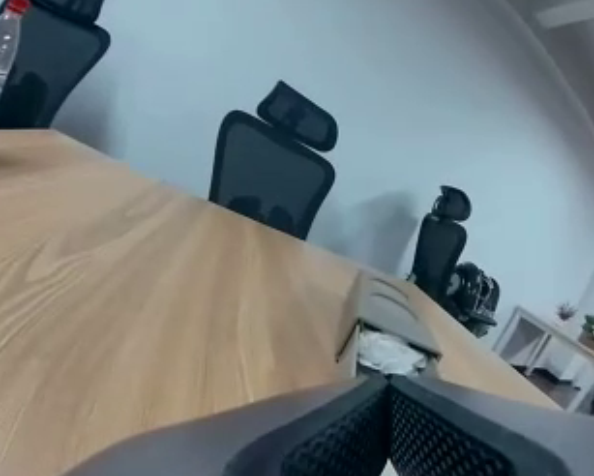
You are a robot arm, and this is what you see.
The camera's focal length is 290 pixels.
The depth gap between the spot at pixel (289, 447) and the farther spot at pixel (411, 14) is 1.31 meters.
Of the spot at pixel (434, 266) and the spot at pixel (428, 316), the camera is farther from the spot at pixel (434, 266).
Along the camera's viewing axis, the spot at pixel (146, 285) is 0.32 meters out.
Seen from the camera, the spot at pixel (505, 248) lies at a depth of 2.03 meters.
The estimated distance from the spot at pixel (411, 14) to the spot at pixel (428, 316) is 1.70 meters.
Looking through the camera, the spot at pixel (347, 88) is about 1.49 meters away.
